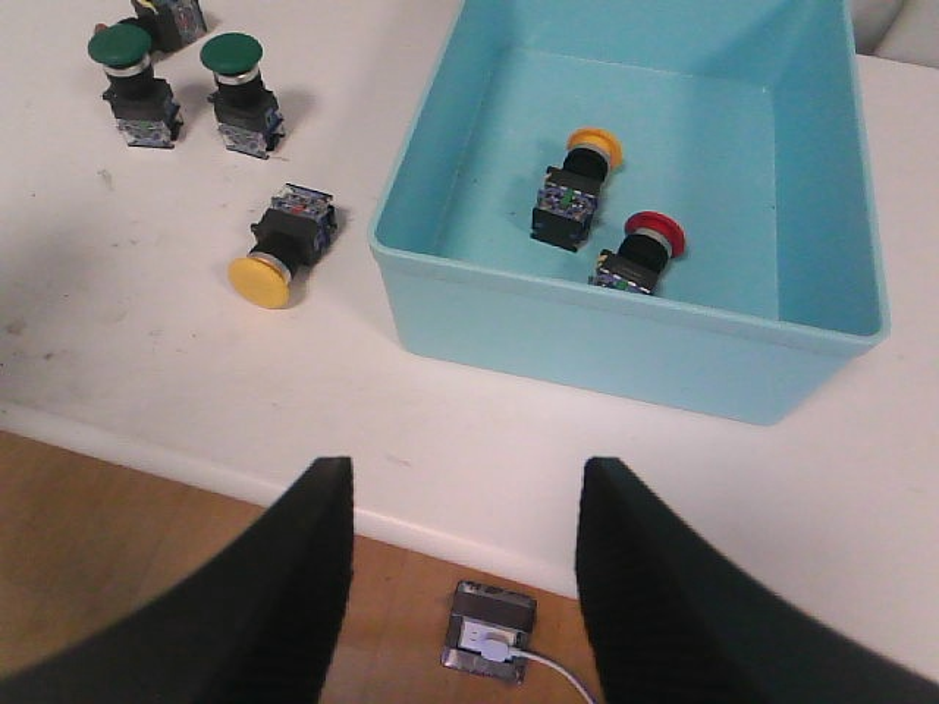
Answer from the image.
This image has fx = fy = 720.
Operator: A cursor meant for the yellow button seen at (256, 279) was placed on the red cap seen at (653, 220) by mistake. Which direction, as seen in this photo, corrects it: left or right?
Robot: Left.
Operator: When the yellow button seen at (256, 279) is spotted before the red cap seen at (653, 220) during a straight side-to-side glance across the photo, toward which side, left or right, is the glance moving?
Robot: Right.
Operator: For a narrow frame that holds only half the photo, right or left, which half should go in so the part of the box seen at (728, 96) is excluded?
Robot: Left.
